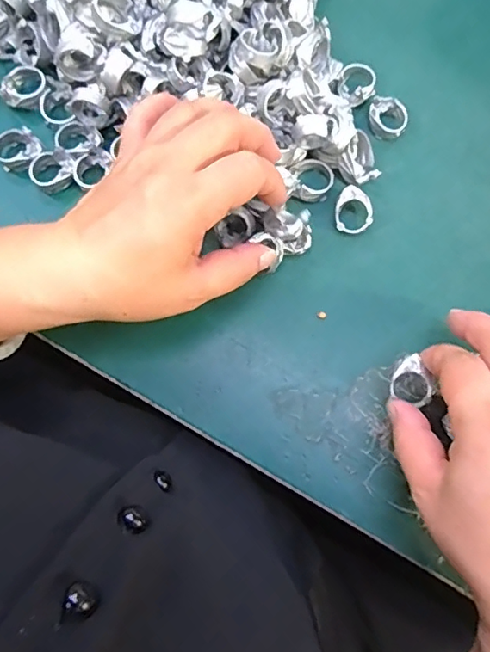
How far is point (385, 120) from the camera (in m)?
0.334
